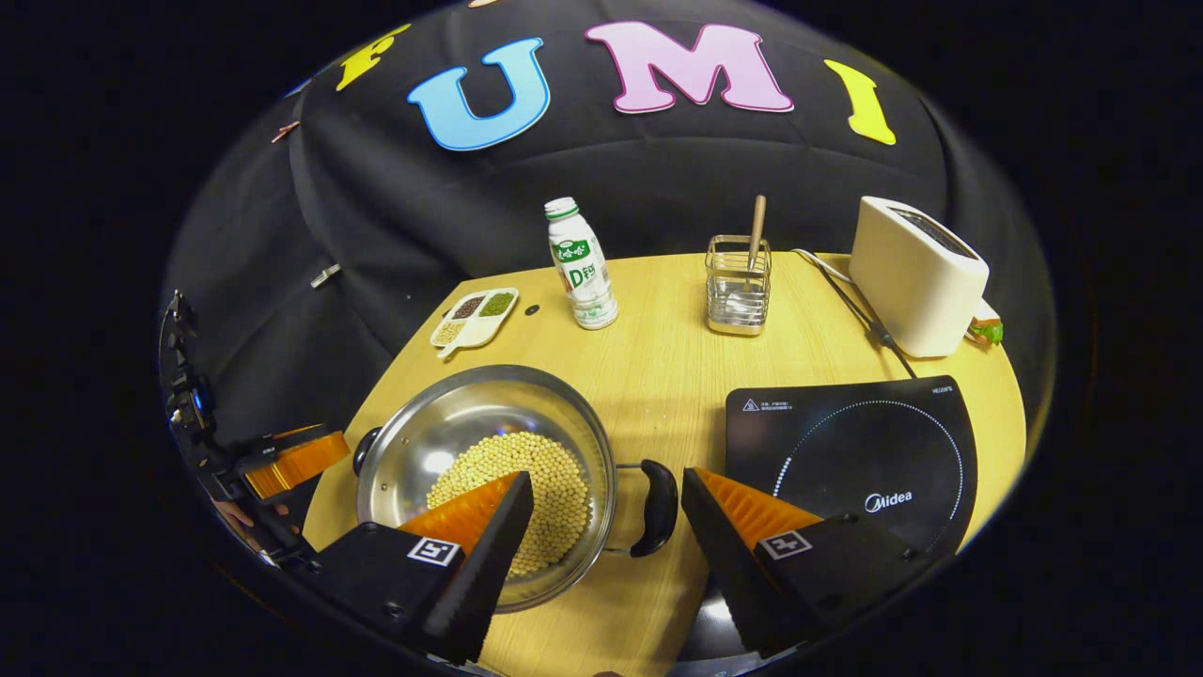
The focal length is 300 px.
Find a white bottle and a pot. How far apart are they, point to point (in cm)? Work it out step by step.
White bottle: pixel (581, 264), depth ≈ 36.0 cm
Pot: pixel (450, 422), depth ≈ 30.1 cm
Difference in the image plane ≈ 25.8 cm
Depth difference = 36.0 - 30.1 = 5.9 cm
Distance = √(difference in the image plane² + depth difference²) = √(25.8² + 5.9²) = 26.5 cm
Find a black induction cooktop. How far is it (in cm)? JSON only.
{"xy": [846, 443], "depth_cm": 16.8}
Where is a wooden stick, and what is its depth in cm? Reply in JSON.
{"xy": [758, 222], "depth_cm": 32.9}
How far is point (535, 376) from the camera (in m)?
0.277
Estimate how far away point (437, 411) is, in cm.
29.4
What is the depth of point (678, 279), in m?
0.480
